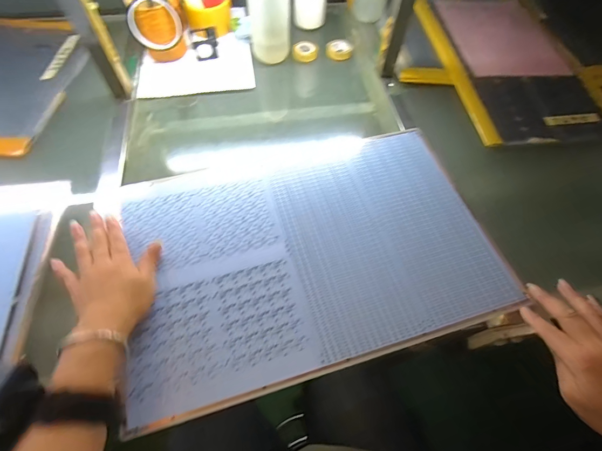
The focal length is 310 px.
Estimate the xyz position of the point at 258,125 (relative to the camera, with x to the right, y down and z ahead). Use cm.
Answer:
(-7.5, -17.7, 55.8)

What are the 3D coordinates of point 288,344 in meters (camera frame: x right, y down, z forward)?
(-0.015, 0.144, 0.379)

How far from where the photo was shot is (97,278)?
0.379 m

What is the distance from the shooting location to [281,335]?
0.384 meters

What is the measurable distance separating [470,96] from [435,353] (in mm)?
586

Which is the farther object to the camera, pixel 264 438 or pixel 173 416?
pixel 264 438

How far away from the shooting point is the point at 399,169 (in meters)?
0.520

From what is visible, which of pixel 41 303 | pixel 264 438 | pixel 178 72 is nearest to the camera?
pixel 41 303

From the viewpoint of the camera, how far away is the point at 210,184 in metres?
0.492

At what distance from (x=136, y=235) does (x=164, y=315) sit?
0.128m

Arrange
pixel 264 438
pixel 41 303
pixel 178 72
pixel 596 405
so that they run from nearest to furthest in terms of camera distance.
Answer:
pixel 596 405, pixel 41 303, pixel 264 438, pixel 178 72

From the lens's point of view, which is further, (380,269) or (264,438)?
(264,438)

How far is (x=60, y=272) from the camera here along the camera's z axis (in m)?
0.392

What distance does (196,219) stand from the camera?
0.459 metres

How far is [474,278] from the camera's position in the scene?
430mm

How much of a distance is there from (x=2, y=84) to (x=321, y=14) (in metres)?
0.657

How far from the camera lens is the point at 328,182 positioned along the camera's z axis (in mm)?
500

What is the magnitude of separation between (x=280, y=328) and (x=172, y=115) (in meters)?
0.430

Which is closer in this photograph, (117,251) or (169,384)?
(169,384)

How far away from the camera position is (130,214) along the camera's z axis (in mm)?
459

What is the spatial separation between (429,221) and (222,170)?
0.332m

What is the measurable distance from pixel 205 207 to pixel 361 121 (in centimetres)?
31.7

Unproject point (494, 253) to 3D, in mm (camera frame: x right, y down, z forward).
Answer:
(276, 40, 448)
